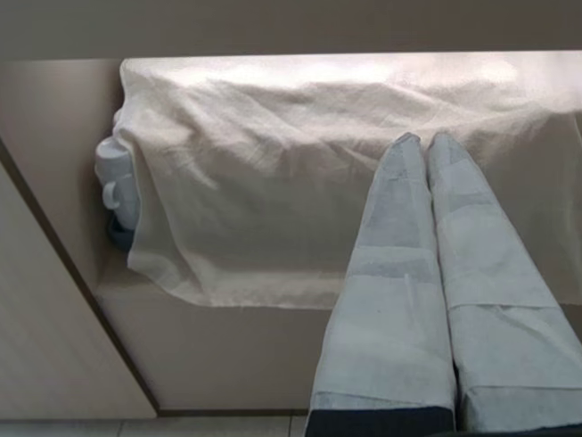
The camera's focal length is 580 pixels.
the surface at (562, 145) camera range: 729 millimeters.
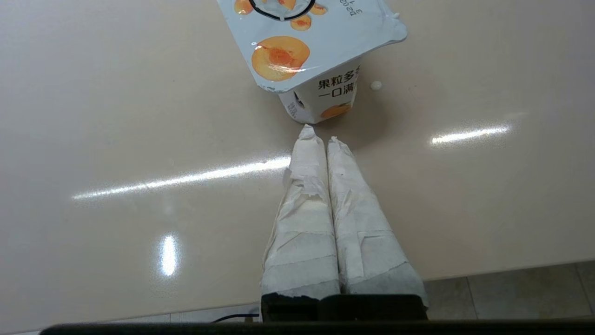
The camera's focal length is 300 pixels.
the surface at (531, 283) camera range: 946 millimeters.
